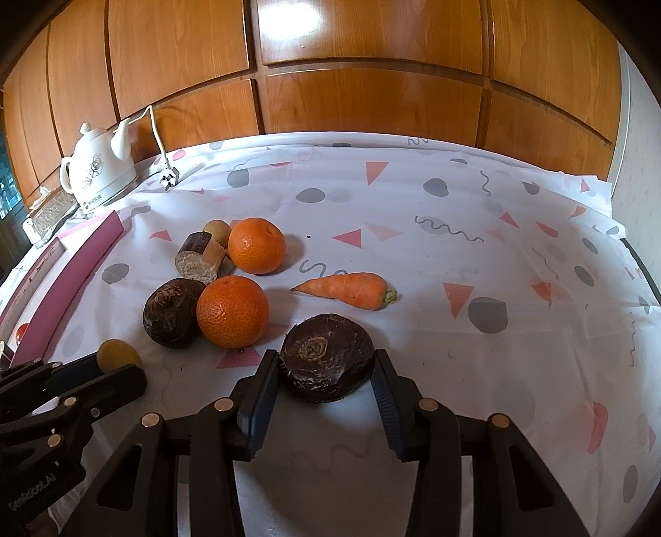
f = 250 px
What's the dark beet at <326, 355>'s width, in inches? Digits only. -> 1.6
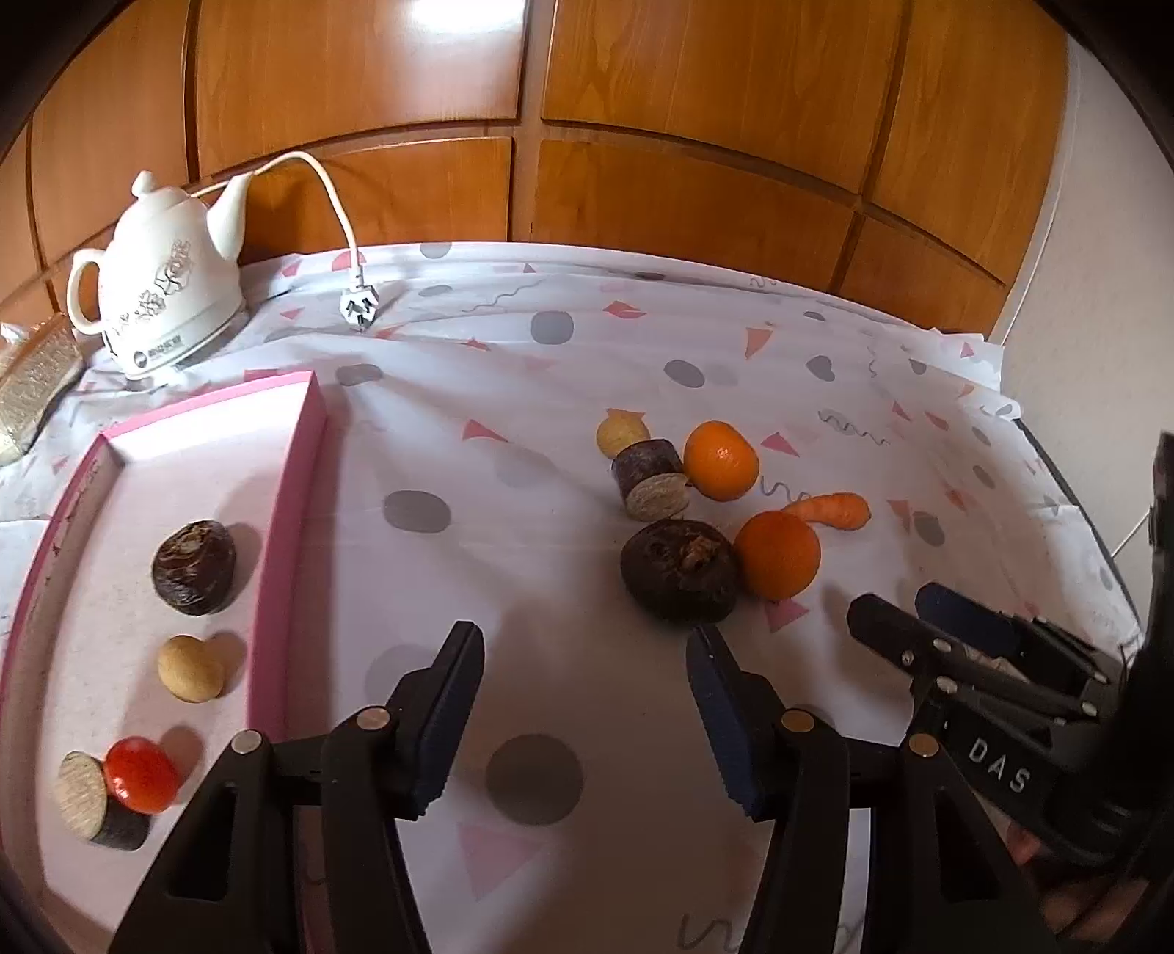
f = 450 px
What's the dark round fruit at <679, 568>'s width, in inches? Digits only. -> 1.8
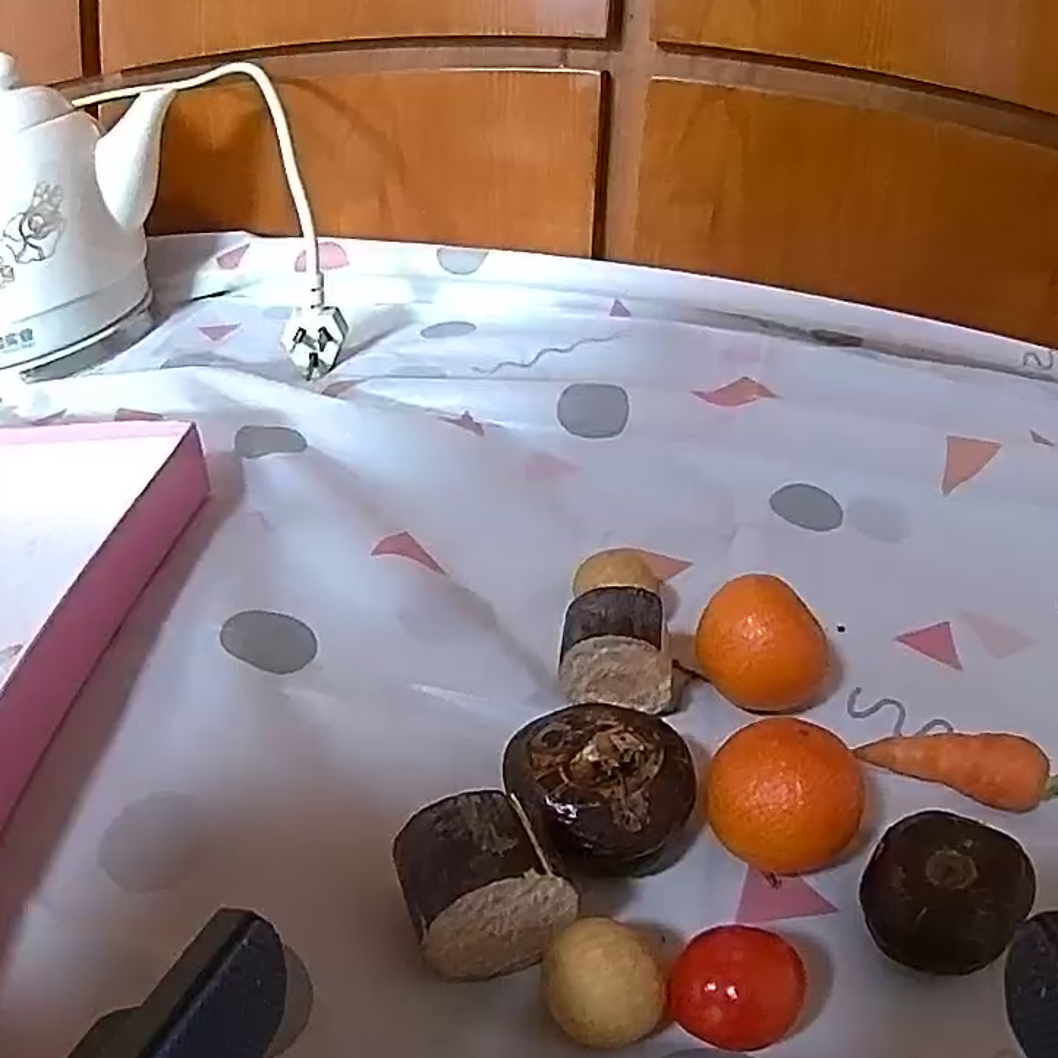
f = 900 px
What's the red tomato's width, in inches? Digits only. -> 1.1
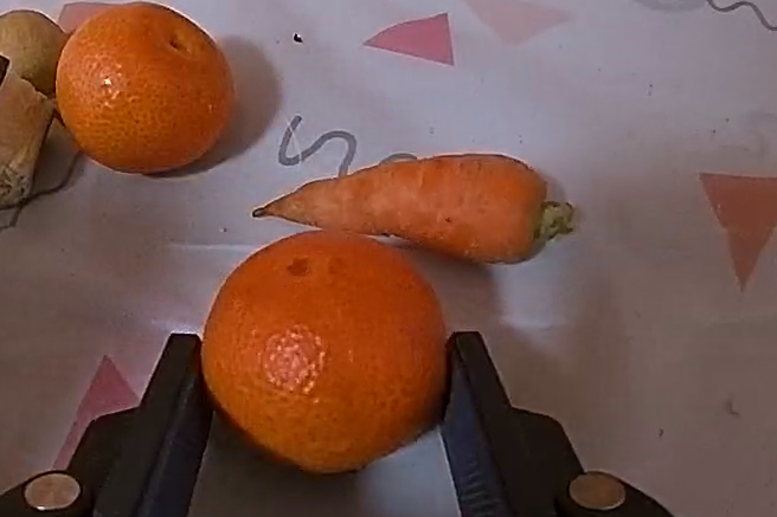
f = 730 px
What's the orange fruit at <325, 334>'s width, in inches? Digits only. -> 1.4
